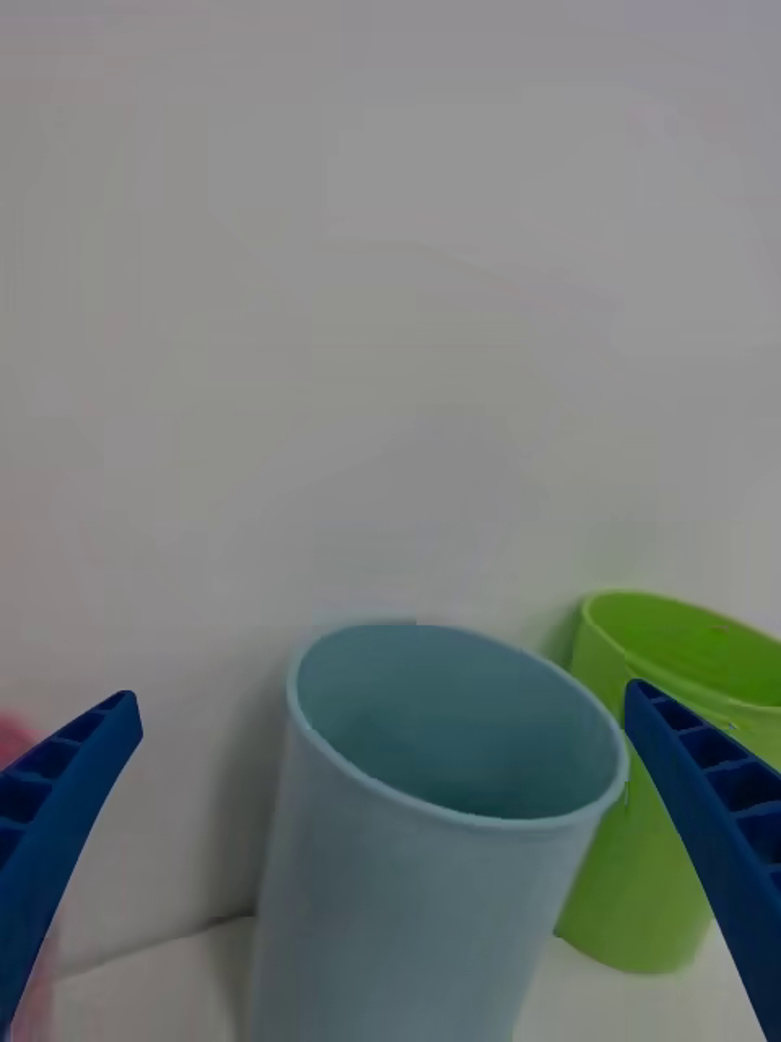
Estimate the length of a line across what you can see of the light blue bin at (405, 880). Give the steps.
Real size ≈ 14.2 cm
Edge pixels: (273, 824), (579, 864)
Apparent size = √((579 - 273)² + (864 - 824)²) = 309 px
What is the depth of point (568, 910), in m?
0.45
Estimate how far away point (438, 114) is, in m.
0.31
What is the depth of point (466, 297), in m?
0.35
